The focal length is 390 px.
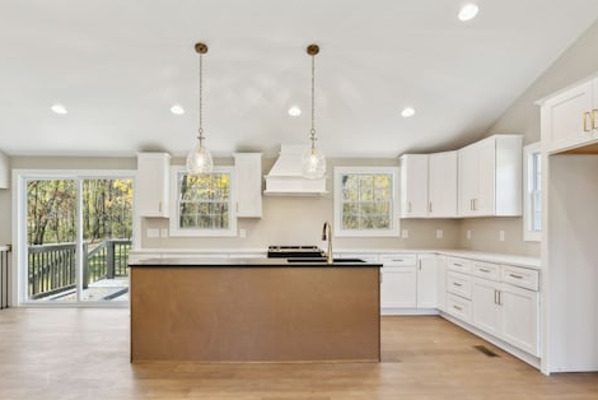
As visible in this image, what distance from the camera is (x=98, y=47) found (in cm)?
364

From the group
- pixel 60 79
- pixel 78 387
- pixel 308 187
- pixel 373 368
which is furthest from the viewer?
pixel 308 187

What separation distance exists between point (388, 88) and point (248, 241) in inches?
114

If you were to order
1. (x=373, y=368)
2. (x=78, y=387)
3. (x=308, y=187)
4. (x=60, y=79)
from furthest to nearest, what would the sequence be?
1. (x=308, y=187)
2. (x=60, y=79)
3. (x=373, y=368)
4. (x=78, y=387)

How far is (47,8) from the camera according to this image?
126 inches

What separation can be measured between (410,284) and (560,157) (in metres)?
2.54

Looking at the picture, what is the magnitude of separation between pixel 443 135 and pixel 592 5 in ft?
7.06

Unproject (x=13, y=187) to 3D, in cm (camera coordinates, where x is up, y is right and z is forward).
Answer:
(18, -429, 563)

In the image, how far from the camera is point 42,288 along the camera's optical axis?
574 cm

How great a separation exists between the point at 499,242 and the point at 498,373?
86.0 inches

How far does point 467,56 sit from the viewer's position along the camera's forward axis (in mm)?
3977

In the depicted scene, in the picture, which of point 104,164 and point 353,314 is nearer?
point 353,314

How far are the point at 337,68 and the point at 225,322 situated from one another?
2.78 metres

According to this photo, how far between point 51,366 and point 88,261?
9.18 feet

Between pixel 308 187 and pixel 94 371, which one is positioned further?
pixel 308 187

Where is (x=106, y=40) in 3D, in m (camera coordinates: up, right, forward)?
(1.45, -1.76, 3.56)

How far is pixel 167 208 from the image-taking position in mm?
5484

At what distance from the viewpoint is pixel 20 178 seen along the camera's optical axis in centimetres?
568

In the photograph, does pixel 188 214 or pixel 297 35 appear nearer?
pixel 297 35

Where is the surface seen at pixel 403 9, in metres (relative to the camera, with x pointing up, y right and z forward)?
(1.57, 0.87, 3.38)

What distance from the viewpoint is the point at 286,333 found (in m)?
3.47

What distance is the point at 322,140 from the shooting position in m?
5.53

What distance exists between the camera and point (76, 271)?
5615 mm
